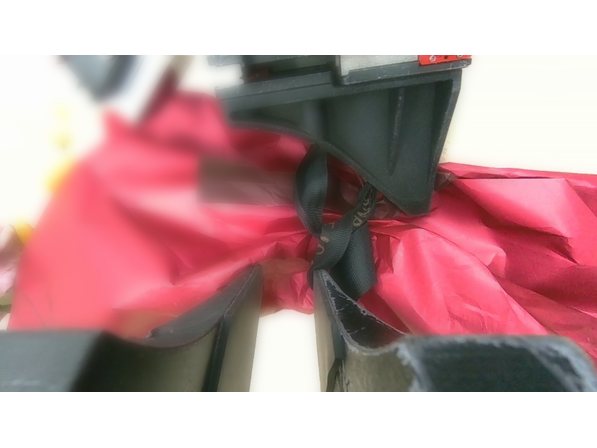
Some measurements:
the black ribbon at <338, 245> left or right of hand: right
